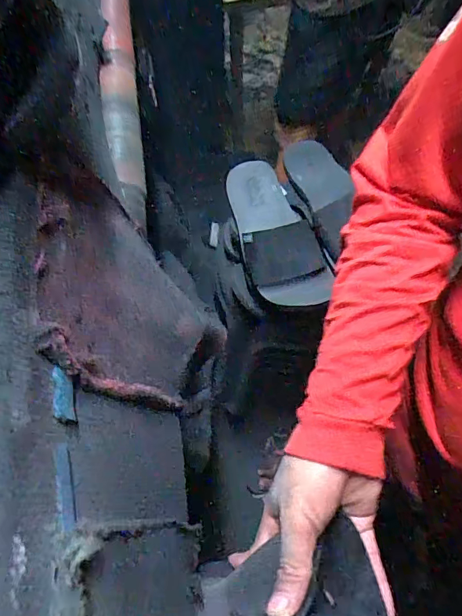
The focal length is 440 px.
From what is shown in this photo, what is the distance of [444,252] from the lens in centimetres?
33.1

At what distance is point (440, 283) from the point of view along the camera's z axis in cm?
33.2

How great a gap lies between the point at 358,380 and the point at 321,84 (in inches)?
13.27

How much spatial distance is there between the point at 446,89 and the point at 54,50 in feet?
0.95

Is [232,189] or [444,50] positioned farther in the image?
[232,189]

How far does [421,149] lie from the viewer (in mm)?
309

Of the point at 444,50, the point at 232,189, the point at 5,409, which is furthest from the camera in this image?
the point at 232,189

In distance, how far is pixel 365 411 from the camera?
0.31 metres

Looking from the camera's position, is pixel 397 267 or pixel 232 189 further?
pixel 232 189

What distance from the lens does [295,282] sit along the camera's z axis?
2.098 ft

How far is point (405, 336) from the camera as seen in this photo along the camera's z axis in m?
0.33

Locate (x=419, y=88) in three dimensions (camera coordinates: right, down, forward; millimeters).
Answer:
(126, -147, 293)

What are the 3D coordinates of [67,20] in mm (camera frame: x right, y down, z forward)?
(-136, -240, 365)

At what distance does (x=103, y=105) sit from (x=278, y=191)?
14.09 inches

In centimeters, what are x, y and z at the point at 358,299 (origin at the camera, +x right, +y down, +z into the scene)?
(9.8, -0.6, 33.7)

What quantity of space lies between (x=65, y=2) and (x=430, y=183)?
0.33 m

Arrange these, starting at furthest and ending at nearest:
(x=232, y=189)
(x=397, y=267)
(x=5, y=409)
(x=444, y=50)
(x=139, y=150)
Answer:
1. (x=232, y=189)
2. (x=139, y=150)
3. (x=397, y=267)
4. (x=444, y=50)
5. (x=5, y=409)

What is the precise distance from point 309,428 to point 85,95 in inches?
12.97

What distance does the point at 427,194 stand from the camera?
12.86 inches

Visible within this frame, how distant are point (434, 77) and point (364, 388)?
213mm

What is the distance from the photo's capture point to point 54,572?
16.0cm

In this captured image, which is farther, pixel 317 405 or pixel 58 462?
pixel 317 405

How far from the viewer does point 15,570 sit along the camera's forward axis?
0.15 m
